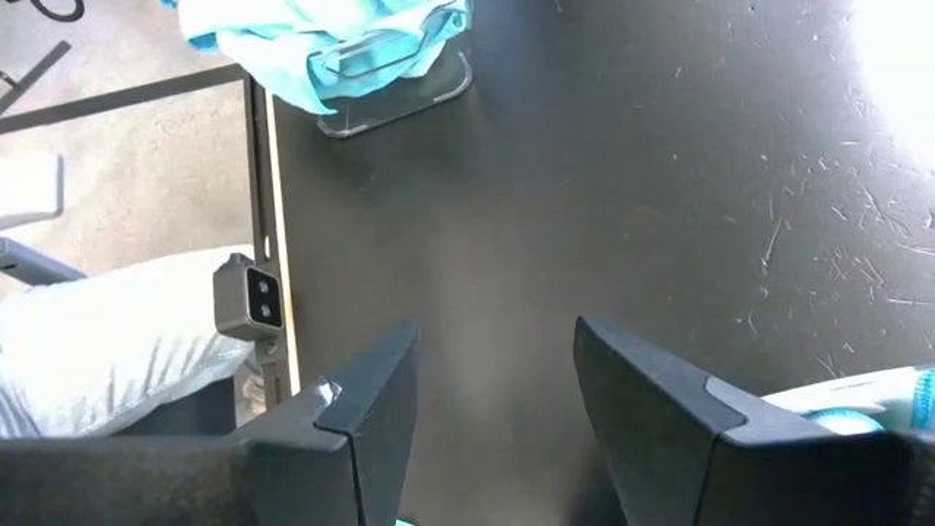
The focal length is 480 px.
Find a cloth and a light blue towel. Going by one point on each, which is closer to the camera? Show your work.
Cloth: pixel (114, 348), depth ≈ 57.5 cm
Light blue towel: pixel (268, 34), depth ≈ 31.0 cm
Compare the depths: 31.0 < 57.5
Answer: light blue towel
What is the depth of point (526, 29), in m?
0.431
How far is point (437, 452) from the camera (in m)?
0.327
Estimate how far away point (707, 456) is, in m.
0.061
